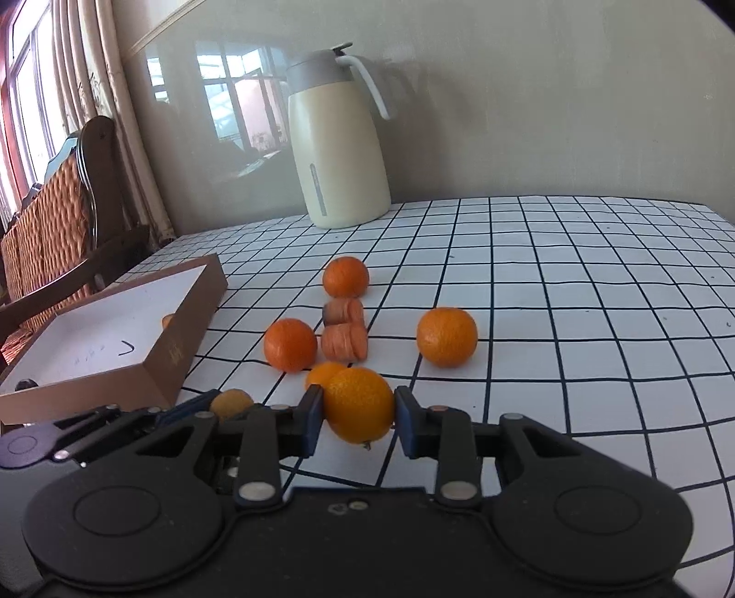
Operator: Checking: how far is the tangerine seen at (x=289, y=341) from my camera right now? Use a full sentence.
Robot: From the lens, the tangerine seen at (x=289, y=341) is about 23.0 cm away.
Operator: I'm about to grab the tangerine seen at (x=289, y=341). How wide is it? Use a full sentence.
Robot: The tangerine seen at (x=289, y=341) measures 3.8 cm across.
Operator: Please tell me the depth of the orange stub seen at (x=343, y=341) as seen from the camera. Use a full sentence.
Robot: The range from the camera to the orange stub seen at (x=343, y=341) is 22.6 cm.
